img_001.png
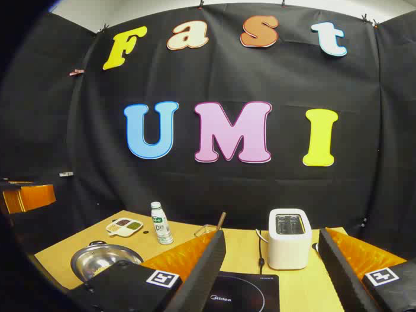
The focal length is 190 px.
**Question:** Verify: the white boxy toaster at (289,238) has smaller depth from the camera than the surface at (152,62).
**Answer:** Yes.

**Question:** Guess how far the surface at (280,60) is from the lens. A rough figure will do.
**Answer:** 820 mm.

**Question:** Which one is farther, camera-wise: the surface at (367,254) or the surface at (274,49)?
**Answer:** The surface at (274,49).

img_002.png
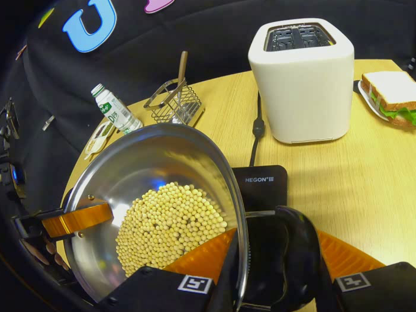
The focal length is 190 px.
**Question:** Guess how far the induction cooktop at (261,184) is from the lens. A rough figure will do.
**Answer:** 204 mm.

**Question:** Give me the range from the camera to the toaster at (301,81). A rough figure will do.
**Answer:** 168 mm.

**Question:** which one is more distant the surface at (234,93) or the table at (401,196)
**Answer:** The surface at (234,93).

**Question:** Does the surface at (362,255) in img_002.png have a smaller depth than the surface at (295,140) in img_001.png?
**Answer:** Yes.

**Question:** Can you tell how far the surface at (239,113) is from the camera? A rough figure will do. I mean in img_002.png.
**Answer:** 386 mm.

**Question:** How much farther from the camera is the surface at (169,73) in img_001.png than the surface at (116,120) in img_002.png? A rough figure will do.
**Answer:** 461 mm.

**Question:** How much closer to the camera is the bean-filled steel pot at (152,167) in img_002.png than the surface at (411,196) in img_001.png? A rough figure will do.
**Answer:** 226 mm.

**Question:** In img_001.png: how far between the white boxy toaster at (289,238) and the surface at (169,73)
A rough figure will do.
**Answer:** 1022 mm.

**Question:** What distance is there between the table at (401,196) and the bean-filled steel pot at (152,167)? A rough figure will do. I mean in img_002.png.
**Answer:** 331 mm.

